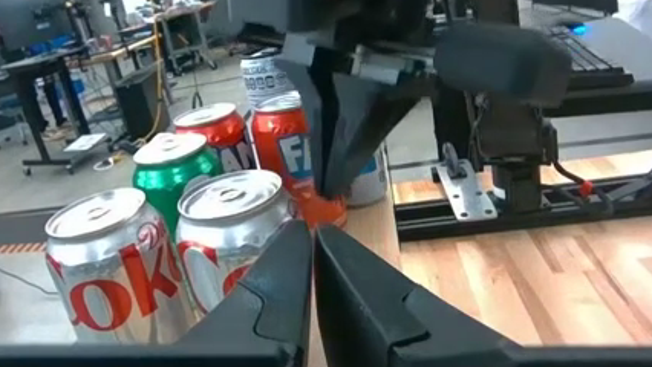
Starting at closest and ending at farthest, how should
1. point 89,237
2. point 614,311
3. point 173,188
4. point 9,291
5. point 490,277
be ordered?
1. point 89,237
2. point 173,188
3. point 614,311
4. point 490,277
5. point 9,291

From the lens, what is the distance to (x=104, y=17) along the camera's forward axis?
4743 millimetres

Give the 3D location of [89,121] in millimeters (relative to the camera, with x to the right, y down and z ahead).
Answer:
(-2240, -583, 4431)

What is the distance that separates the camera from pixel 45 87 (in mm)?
3878

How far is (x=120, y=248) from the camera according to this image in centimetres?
23.5

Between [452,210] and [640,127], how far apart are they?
8.396 feet

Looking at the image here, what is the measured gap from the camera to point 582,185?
2.192 ft

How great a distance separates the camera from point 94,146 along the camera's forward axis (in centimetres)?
385.5

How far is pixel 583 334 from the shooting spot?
492 mm

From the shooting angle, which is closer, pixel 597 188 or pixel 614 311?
pixel 614 311

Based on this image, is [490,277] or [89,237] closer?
[89,237]

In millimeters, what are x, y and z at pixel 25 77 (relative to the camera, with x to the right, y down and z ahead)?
(-2321, -817, 3525)

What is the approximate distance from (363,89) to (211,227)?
9.6 cm

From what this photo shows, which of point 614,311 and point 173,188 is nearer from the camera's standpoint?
point 173,188

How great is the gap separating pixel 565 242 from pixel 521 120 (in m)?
0.157

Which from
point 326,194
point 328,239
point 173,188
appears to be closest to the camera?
point 328,239

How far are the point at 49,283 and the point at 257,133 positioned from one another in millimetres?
2416

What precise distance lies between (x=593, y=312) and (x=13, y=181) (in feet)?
14.405

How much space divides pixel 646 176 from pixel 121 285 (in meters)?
0.627

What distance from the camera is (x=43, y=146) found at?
12.448 ft

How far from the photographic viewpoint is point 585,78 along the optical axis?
2.911ft

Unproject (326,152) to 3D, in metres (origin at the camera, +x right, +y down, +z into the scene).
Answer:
(-0.001, -0.017, 0.266)

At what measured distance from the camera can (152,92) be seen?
4304 millimetres
